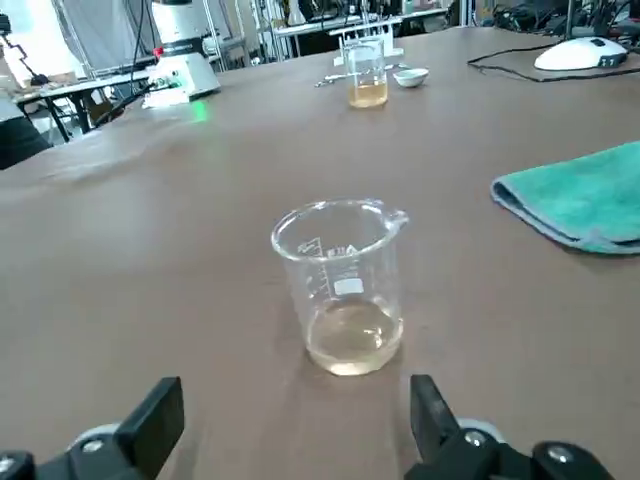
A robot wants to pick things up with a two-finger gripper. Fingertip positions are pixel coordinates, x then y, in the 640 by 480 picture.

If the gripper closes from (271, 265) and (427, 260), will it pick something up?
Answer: Yes

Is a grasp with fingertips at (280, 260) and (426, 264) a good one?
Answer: Yes

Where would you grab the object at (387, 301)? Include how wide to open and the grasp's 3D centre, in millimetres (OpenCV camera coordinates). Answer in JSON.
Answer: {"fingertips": [[264, 287], [424, 262]], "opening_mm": 83, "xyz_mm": [12, 17, 199]}

